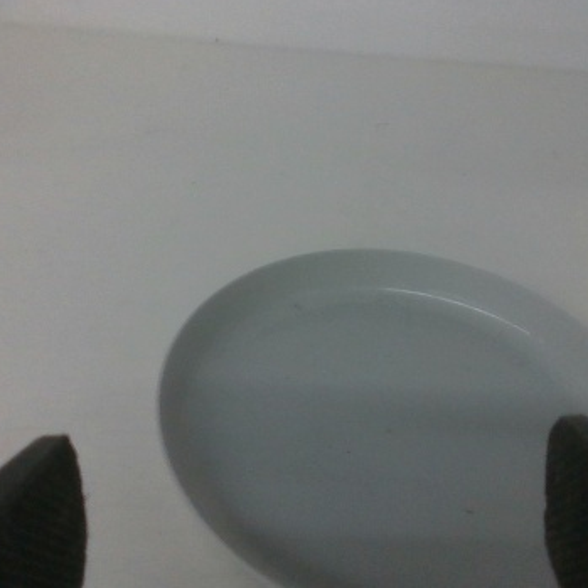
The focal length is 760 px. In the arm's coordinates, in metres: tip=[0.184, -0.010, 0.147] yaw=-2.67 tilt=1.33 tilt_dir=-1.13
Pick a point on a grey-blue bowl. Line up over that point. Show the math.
Grey-blue bowl: at (406, 411)
Going straight down, the gripper lands: below the image
Offset right in the image ≈ 0.049 m
Offset up in the image ≈ 0.132 m
Image right, in the arm's axes = (cos(yaw), sin(yaw)) = (cos(-2.67), sin(-2.67)) = (-0.891, -0.454)
Image up, in the arm's axes = (-sin(yaw), cos(yaw)) = (0.454, -0.891)
Move = offset right × image right + offset up × image up = 0.049 × (-0.891, -0.454) + 0.132 × (0.454, -0.891) = (0.016, -0.140) m
Goal = tip + move = (0.184, -0.010) + (0.016, -0.140) = (0.200, -0.150) m
Length of the move = √(0.016² + (-0.140)²) = 0.141 m
Lined up before the move (within 0.02 m)? 0.141 ≥ 0.02, so no
